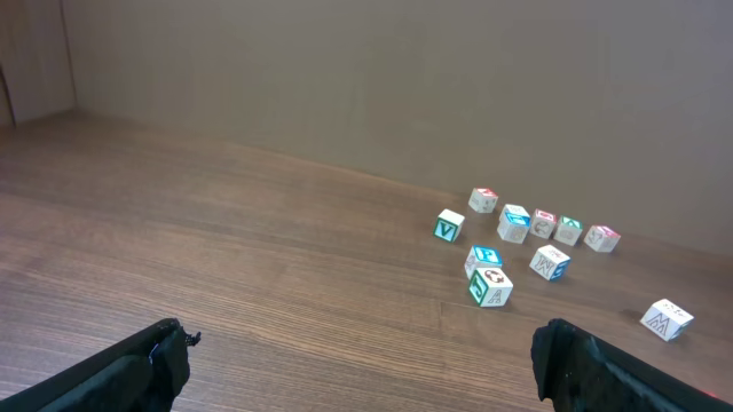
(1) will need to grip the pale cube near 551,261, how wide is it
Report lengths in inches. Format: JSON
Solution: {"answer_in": 1.5}
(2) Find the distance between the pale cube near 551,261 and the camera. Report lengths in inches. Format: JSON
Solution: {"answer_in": 17.8}
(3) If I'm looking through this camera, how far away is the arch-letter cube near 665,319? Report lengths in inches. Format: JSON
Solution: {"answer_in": 15.6}
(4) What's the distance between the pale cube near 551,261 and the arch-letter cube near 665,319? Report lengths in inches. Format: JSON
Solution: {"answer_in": 4.9}
